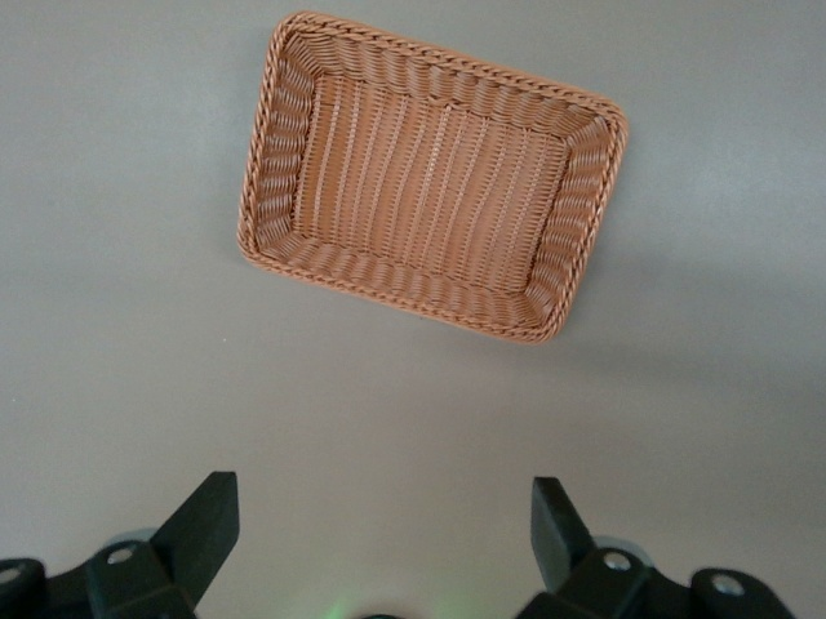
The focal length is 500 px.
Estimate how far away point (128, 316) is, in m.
0.593
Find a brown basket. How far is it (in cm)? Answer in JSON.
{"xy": [431, 181], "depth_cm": 53.6}
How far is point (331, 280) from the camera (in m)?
0.512
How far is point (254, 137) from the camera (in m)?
0.477
